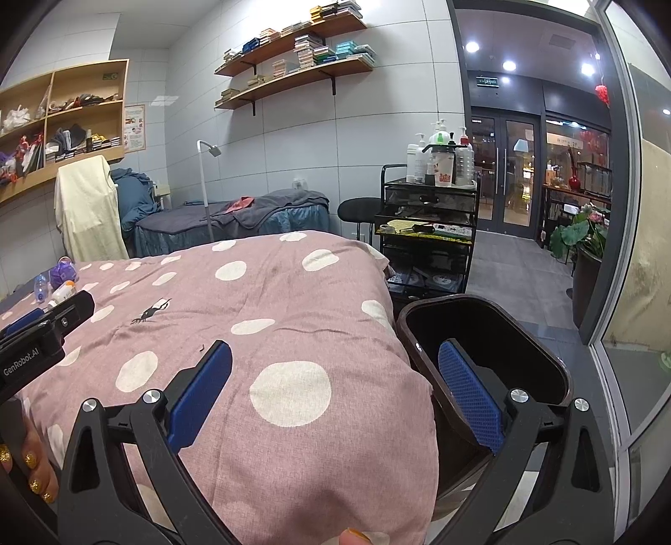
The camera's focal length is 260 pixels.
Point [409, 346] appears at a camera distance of 345 mm.
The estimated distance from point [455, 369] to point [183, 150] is 2997 mm.
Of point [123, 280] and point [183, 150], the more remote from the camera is point [183, 150].
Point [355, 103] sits 1245 mm from the camera.
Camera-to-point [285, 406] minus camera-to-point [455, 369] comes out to 90 mm.
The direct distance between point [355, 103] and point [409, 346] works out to 1392 mm.
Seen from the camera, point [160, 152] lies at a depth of 2331 mm.
